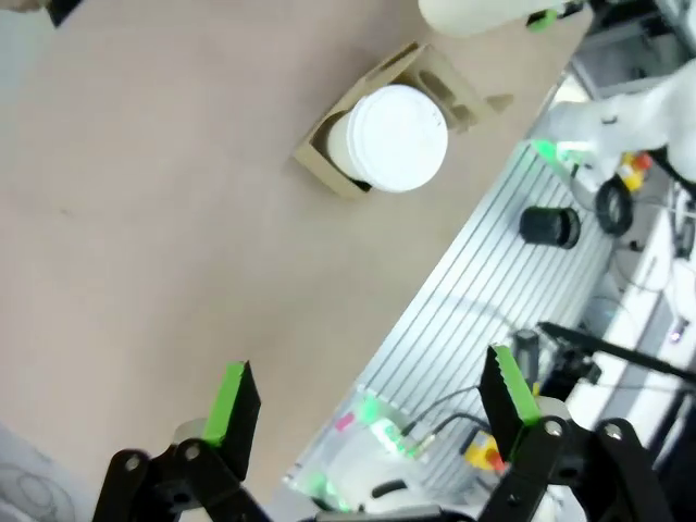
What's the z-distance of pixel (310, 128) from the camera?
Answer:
46.3 centimetres
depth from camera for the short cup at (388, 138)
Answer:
30.9 centimetres
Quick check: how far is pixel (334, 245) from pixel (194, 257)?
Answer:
17.3 centimetres
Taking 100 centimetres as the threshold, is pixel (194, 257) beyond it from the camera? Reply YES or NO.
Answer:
NO
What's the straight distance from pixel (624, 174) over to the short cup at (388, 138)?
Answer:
80.0 centimetres
